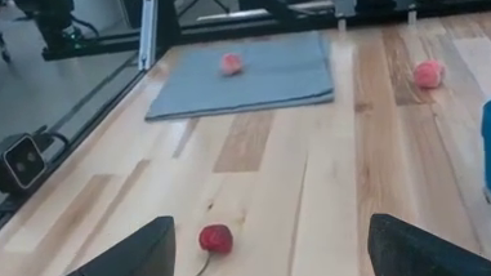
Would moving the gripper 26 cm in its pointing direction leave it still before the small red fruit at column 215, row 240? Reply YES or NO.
NO

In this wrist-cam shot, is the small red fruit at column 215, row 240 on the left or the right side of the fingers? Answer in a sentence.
The small red fruit at column 215, row 240 lies to the gripper's left.

